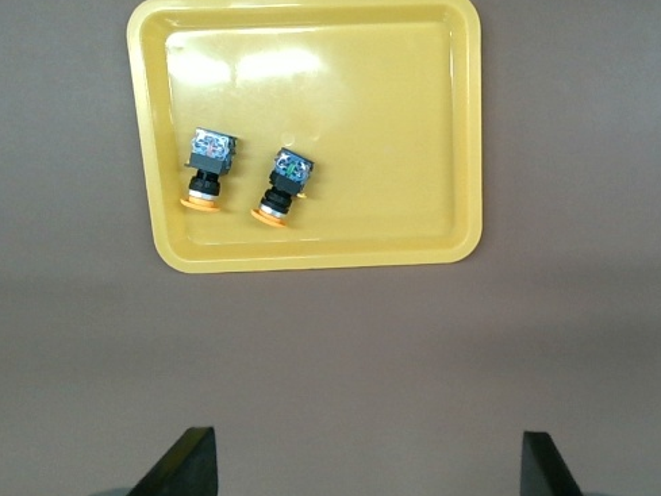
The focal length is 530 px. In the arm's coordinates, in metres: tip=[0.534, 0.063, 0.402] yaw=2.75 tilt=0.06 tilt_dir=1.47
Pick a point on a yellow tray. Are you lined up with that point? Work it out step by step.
Yellow tray: pixel (358, 80)
Going straight down, the gripper lands at: (388, 245)
Offset right in the picture ≈ -0.026 m
Offset up in the picture ≈ 0.169 m
Picture right, in the arm's axes = (cos(yaw), sin(yaw)) = (cos(2.75), sin(2.75)) = (-0.924, 0.382)
Picture up, in the arm's axes = (-sin(yaw), cos(yaw)) = (-0.382, -0.924)
Move = offset right × picture right + offset up × picture up = -0.026 × (-0.924, 0.382) + 0.169 × (-0.382, -0.924) = (-0.041, -0.166) m
Goal = tip + move = (0.534, 0.063) + (-0.041, -0.166) = (0.493, -0.103) m
Distance to move = √((-0.041)² + (-0.166)²) = 0.171 m
Lined up (within 0.02 m)? 0.171 ≥ 0.02, so no
